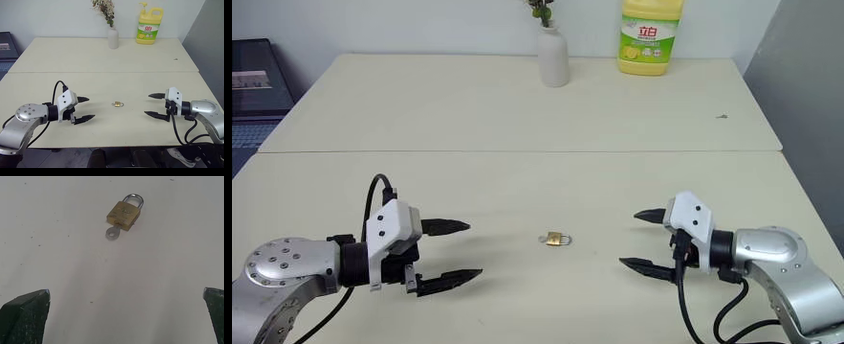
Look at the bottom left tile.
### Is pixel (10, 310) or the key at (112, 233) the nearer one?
pixel (10, 310)

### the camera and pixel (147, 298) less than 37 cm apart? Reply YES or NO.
YES

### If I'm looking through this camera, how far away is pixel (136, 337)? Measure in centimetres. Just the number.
17

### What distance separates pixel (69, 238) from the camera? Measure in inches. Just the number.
8

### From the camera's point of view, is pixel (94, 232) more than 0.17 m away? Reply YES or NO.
YES

